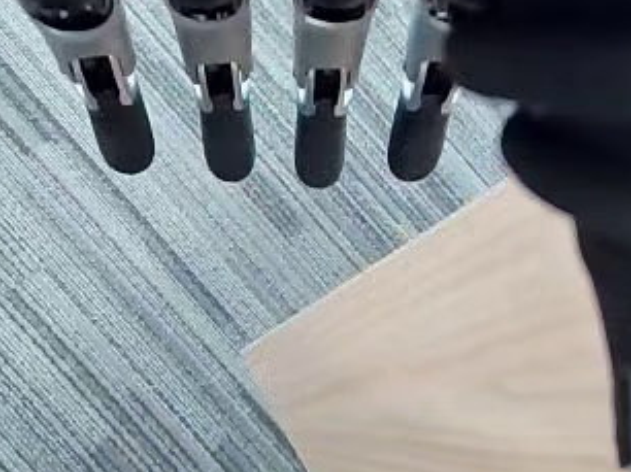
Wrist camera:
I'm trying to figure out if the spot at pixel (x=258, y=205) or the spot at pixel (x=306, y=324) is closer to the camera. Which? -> The spot at pixel (x=306, y=324).
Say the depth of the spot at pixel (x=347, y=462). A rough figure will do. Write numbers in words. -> Four hundred twelve millimetres.
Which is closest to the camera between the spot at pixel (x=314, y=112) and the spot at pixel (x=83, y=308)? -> The spot at pixel (x=314, y=112).
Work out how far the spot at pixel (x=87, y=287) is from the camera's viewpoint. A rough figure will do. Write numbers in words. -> Five hundred forty-seven millimetres.
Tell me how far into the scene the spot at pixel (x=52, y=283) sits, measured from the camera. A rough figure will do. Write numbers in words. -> Five hundred thirty-eight millimetres.
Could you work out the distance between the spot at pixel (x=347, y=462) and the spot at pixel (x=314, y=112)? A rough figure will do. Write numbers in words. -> Two hundred ninety-nine millimetres.
